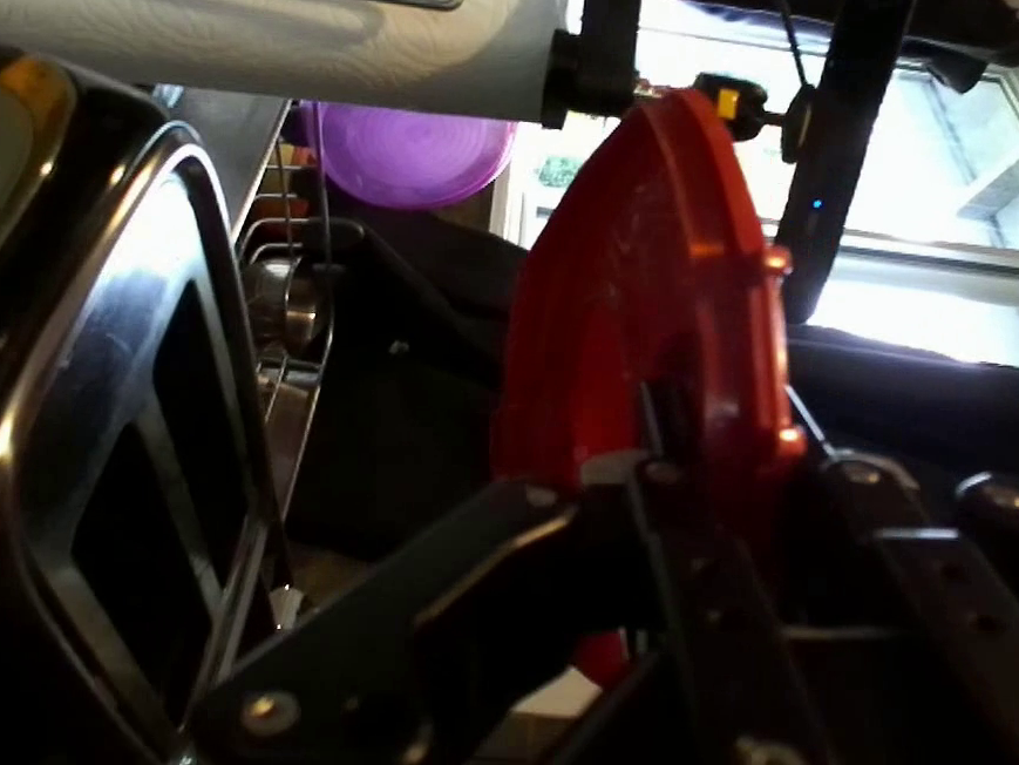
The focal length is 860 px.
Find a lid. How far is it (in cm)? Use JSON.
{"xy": [407, 158], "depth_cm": 70.0}
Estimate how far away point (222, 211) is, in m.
0.244
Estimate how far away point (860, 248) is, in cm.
124.7
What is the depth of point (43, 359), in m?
0.160
